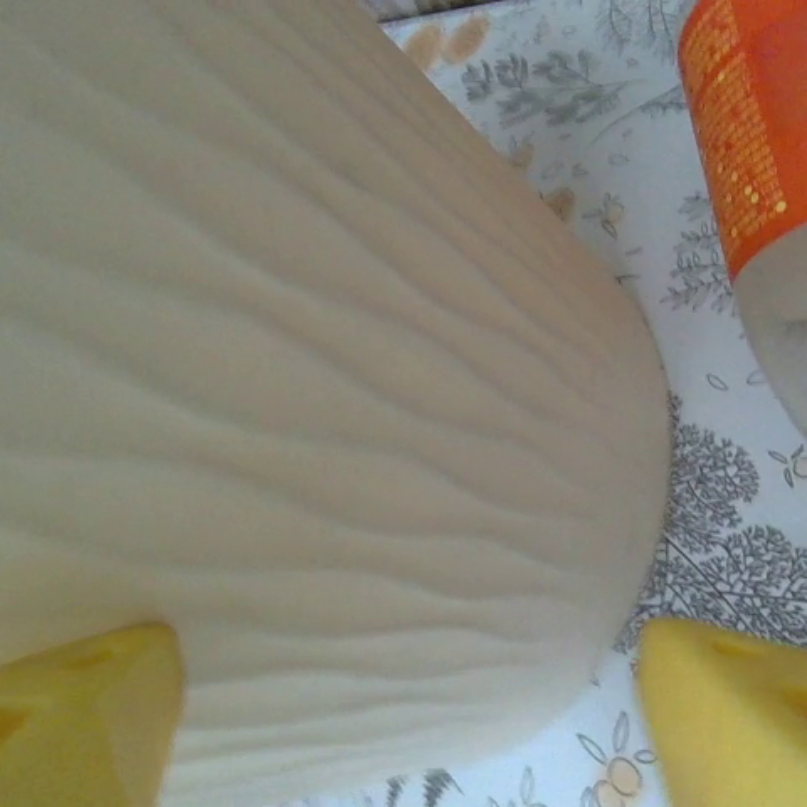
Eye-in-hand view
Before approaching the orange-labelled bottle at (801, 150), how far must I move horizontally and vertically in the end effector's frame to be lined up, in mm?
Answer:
The gripper should go 82 mm to the right and 62 mm up.
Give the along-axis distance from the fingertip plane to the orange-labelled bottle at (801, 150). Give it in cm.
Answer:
7.4 cm from the fingertips.
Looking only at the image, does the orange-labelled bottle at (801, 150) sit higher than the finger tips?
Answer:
Yes.
